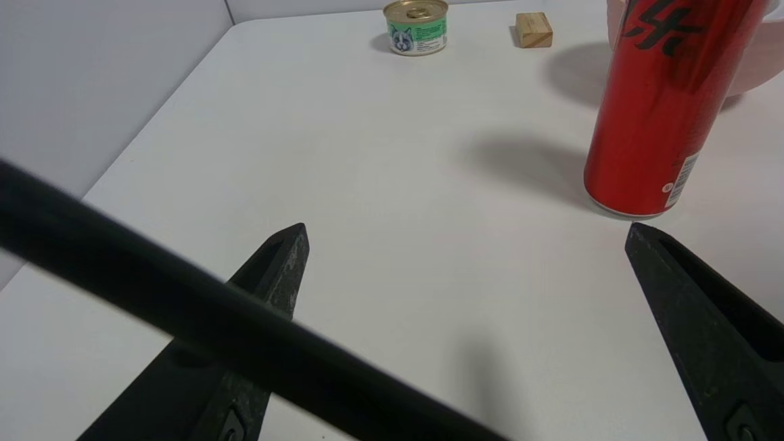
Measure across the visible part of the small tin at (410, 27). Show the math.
Physical size ≈ 5.8 cm
Edges: (387, 27), (446, 27)
Size in the image = 446 - 387 = 59 px
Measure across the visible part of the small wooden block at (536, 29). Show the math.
Physical size ≈ 3.5 cm
Edges: (516, 30), (551, 29)
Size in the image = sqrt((551 - 516)^2 + (30 - 29)^2) = 35 px
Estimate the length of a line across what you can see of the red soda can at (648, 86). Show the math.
Physical size ≈ 5.7 cm
Edges: (609, 68), (715, 117)
Size in the image = sqrt((715 - 609)^2 + (117 - 68)^2) = 117 px
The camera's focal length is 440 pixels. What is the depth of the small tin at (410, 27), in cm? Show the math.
Distance from the camera = focal length * physical size / size in the image = 440 * 5.8 / 59 = 43.3 cm
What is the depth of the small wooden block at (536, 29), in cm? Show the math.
Distance from the camera = focal length * physical size / size in the image = 440 * 3.5 / 35 = 44.0 cm
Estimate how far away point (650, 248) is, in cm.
11.1
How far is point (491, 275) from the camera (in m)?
0.230
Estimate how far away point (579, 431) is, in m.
0.170
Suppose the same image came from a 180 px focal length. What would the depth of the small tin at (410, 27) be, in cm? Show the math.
Distance from the camera = focal length * physical size / size in the image = 180 * 5.8 / 59 = 17.7 cm
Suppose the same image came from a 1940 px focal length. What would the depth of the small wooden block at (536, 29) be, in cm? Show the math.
Distance from the camera = focal length * physical size / size in the image = 1940 * 3.5 / 35 = 194.0 cm
